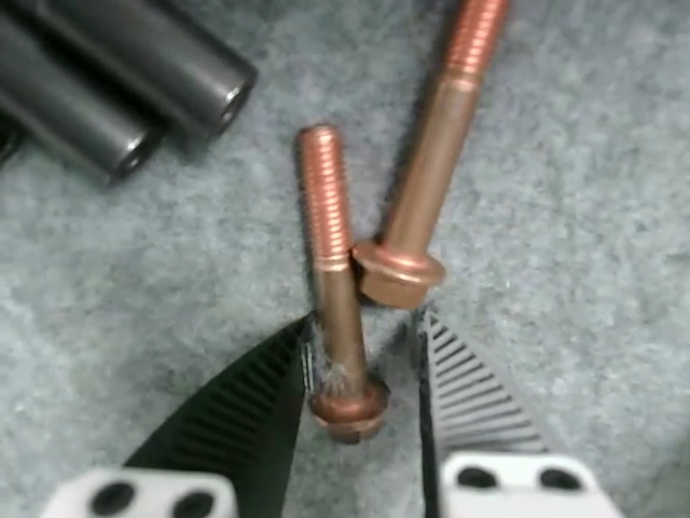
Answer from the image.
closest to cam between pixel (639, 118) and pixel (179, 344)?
pixel (639, 118)
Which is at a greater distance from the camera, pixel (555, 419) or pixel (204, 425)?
pixel (555, 419)
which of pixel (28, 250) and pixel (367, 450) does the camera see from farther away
pixel (367, 450)
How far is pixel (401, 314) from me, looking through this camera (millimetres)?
118 mm
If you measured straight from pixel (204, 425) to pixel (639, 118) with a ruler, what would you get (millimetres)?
106 mm
